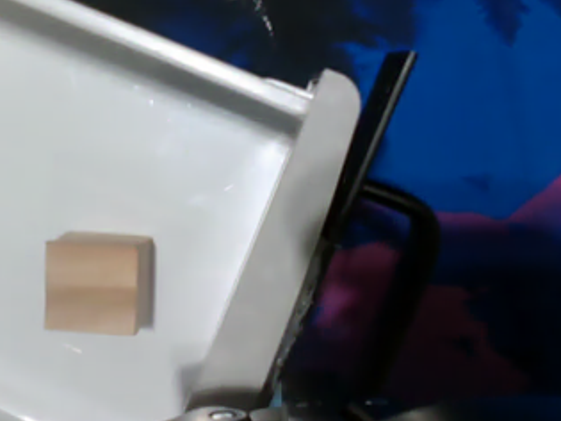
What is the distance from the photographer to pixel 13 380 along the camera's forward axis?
1.076ft

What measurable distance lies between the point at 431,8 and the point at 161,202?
0.506 feet

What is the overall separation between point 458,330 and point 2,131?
224 millimetres

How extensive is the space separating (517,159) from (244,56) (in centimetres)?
13.0

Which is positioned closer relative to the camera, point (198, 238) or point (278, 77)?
point (198, 238)

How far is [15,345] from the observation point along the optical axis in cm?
32.6

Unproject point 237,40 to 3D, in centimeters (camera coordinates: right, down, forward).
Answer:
(-2.0, -7.9, 37.2)

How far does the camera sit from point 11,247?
0.32m

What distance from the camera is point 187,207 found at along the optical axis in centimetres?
30.1

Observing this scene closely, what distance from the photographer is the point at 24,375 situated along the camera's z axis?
1.076 ft

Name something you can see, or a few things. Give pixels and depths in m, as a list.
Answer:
- black bar handle (424, 243): 0.382 m

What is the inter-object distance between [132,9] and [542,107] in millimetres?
189

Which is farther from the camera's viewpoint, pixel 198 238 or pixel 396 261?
pixel 396 261

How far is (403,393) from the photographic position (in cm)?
39.2

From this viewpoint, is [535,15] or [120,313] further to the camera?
[535,15]

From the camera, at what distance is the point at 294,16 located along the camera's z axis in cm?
37.0

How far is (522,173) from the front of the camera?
0.38 meters

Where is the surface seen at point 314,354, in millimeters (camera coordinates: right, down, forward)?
(16, 68, 391)
